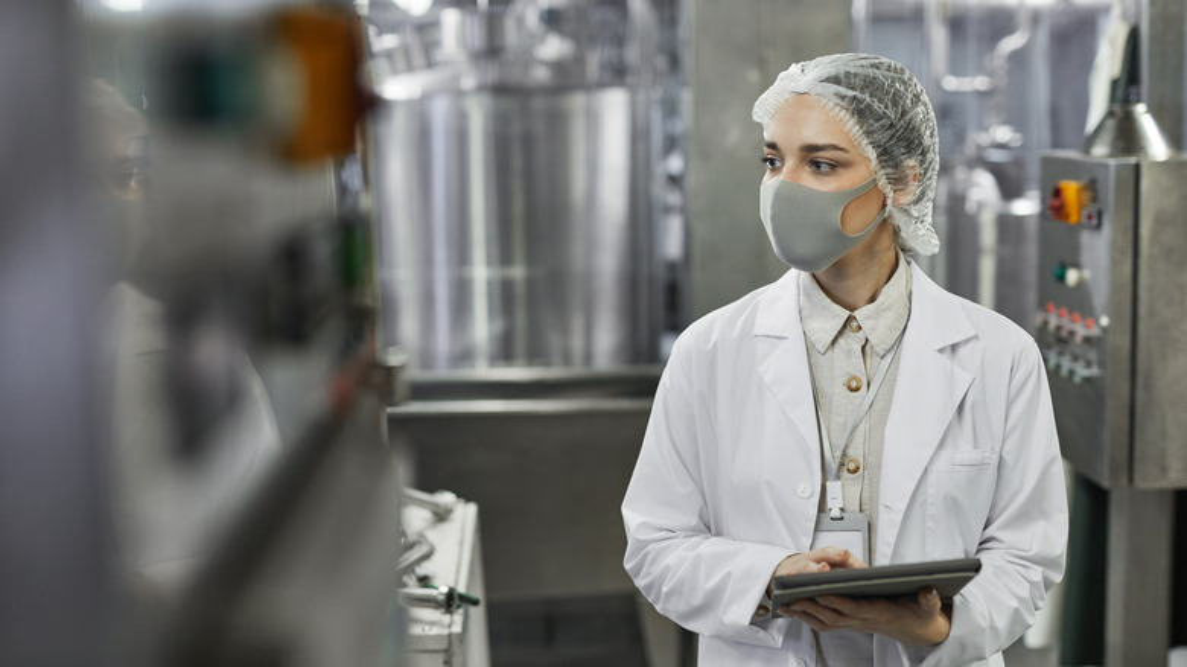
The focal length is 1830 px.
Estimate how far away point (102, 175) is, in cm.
94.1
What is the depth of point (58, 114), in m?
0.936
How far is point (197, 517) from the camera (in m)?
0.969
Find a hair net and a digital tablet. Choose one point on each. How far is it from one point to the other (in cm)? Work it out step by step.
Hair net: pixel (875, 130), depth ~ 215.0 cm
Digital tablet: pixel (878, 580), depth ~ 194.5 cm
Gap across the image ~ 50.2 cm
Depth gap = 215.0 - 194.5 = 20.5 cm
Total distance = sqrt(gap across the image**2 + depth gap**2) = sqrt(50.2**2 + 20.5**2) = 54.2 cm
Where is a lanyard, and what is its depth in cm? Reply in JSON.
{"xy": [852, 428], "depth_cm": 215.2}
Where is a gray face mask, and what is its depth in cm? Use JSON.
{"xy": [810, 223], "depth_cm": 214.4}
